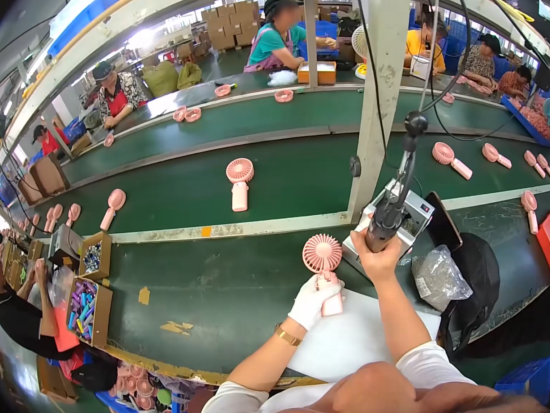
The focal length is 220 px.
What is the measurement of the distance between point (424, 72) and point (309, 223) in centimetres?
120.5

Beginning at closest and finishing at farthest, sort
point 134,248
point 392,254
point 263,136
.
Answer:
point 392,254
point 134,248
point 263,136

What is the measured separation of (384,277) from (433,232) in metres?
0.298

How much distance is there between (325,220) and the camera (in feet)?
1.883

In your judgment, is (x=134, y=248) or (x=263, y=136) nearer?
(x=134, y=248)

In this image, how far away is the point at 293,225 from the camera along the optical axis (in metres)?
0.578

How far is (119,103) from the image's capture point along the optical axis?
4.498 feet

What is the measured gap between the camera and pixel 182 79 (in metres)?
2.742

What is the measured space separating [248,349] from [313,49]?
44.88 inches

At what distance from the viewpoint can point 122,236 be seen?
0.644 meters

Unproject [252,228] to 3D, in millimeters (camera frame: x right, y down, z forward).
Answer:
(-62, 59, 595)

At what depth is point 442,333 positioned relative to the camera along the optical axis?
0.343 meters

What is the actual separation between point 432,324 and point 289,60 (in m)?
1.451

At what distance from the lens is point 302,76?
39.29 inches

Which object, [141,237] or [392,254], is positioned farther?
[141,237]

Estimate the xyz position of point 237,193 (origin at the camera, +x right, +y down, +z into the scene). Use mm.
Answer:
(-112, -40, 657)

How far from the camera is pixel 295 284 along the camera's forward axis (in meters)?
0.504

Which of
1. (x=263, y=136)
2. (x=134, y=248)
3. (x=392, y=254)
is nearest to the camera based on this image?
(x=392, y=254)

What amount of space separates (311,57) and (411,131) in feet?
3.120

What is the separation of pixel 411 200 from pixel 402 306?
0.732 feet

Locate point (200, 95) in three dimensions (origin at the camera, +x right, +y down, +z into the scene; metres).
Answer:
(-0.466, -0.668, 1.165)

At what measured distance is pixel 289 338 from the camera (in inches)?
14.72
